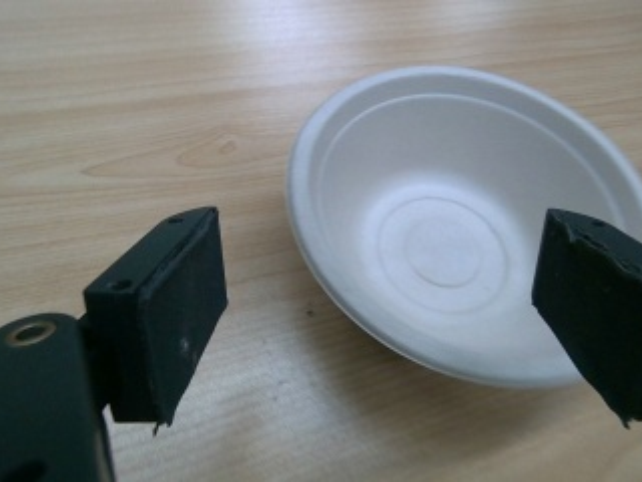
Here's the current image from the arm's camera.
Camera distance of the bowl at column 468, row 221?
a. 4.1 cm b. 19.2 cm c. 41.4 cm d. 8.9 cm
b. 19.2 cm
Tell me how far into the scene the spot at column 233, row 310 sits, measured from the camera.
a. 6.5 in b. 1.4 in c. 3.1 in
a. 6.5 in
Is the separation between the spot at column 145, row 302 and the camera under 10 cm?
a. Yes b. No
a. Yes
